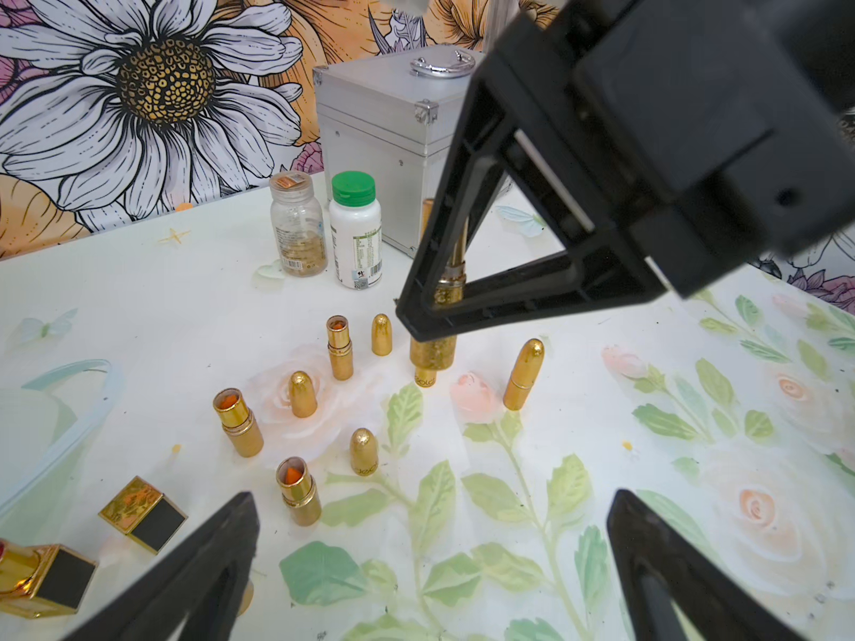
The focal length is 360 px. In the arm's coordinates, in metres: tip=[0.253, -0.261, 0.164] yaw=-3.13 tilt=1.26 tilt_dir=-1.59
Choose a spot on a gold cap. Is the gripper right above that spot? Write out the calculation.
Gold cap: pixel (364, 442)
Spot straight below the gripper: (411, 614)
Error right in the picture ≈ -0.037 m
Error up in the picture ≈ 0.082 m
Picture right, in the arm's axes = (cos(yaw), sin(yaw)) = (cos(-3.13), sin(-3.13)) = (-1.000, -0.012)
Picture up, in the arm's axes = (-sin(yaw), cos(yaw)) = (0.012, -1.000)
Move = error right · picture right + error up · picture up = -0.037 · (-1.000, -0.012) + 0.082 · (0.012, -1.000) = (0.038, -0.082) m
Goal = tip + move = (0.253, -0.261) + (0.038, -0.082) = (0.291, -0.343) m
Distance to move = √(0.038² + (-0.082)²) = 0.090 m
Lined up (within 0.02 m)? 0.090 ≥ 0.02, so no
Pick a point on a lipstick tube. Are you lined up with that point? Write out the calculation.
Lipstick tube: pixel (33, 579)
Spot straight below the gripper: (411, 614)
Error right in the picture ≈ -0.189 m
Error up in the picture ≈ 0.006 m
Picture right, in the arm's axes = (cos(yaw), sin(yaw)) = (cos(-3.13), sin(-3.13)) = (-1.000, -0.012)
Picture up, in the arm's axes = (-sin(yaw), cos(yaw)) = (0.012, -1.000)
Move = error right · picture right + error up · picture up = -0.189 · (-1.000, -0.012) + 0.006 · (0.012, -1.000) = (0.189, -0.004) m
Goal = tip + move = (0.253, -0.261) + (0.189, -0.004) = (0.442, -0.265) m
Distance to move = √(0.189² + (-0.004)²) = 0.189 m
Lined up (within 0.02 m)? 0.189 ≥ 0.02, so no
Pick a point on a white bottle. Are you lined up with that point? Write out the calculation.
White bottle: pixel (354, 210)
Spot straight below the gripper: (411, 614)
Error right in the picture ≈ -0.070 m
Error up in the picture ≈ 0.272 m
Picture right, in the arm's axes = (cos(yaw), sin(yaw)) = (cos(-3.13), sin(-3.13)) = (-1.000, -0.012)
Picture up, in the arm's axes = (-sin(yaw), cos(yaw)) = (0.012, -1.000)
Move = error right · picture right + error up · picture up = -0.070 · (-1.000, -0.012) + 0.272 · (0.012, -1.000) = (0.073, -0.271) m
Goal = tip + move = (0.253, -0.261) + (0.073, -0.271) = (0.326, -0.532) m
Distance to move = √(0.073² + (-0.271)²) = 0.281 m
Lined up (within 0.02 m)? 0.281 ≥ 0.02, so no
